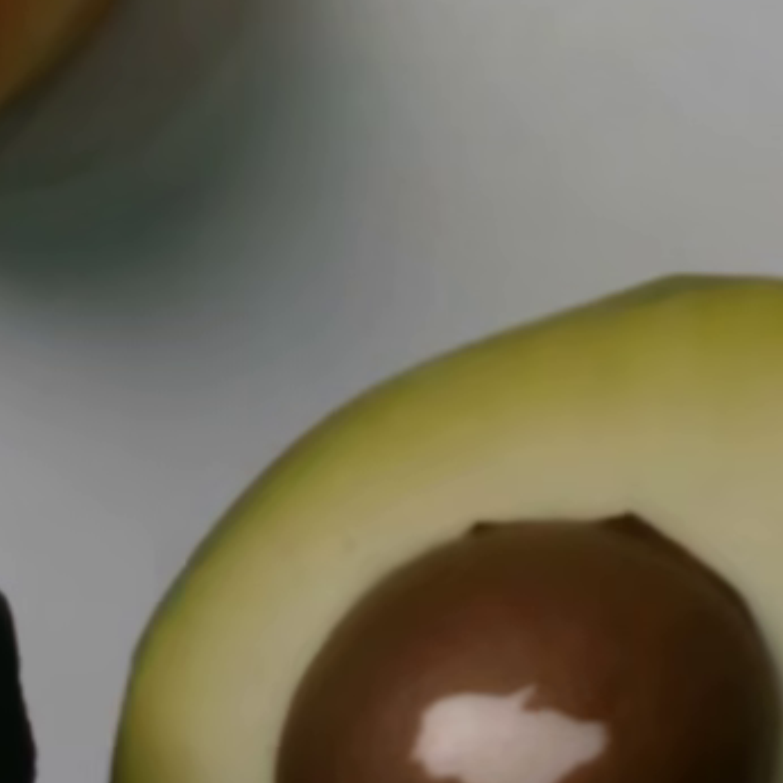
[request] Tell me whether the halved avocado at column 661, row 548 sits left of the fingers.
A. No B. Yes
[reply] A.
